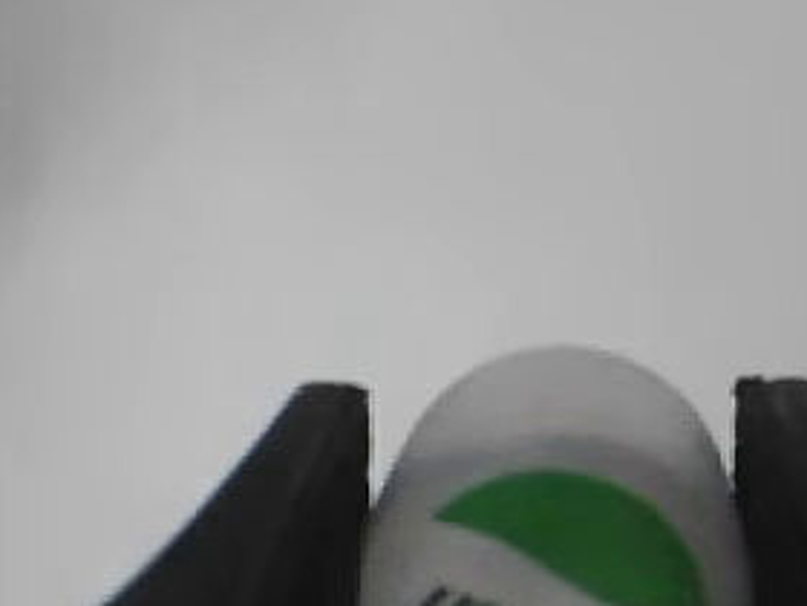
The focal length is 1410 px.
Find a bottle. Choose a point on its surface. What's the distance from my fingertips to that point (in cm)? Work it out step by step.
Where the fingertips would meet: pixel (557, 490), depth ~ 12.1 cm
Bottle: pixel (554, 578), depth ~ 10.0 cm
Ahead = object depth - fingertip depth = 10.0 - 12.1 = -2.1 cm
Right of the fingertips ~ 0.0 cm
Down from the fingertips ~ 0.2 cm
Total distance = sqrt(ahead**2 + right**2 + down**2) = sqrt((-2.1)**2 + 0.0**2 + 0.2**2) = 2.1 cm
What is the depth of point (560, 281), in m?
0.33
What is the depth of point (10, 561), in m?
0.33
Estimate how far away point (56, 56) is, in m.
0.31
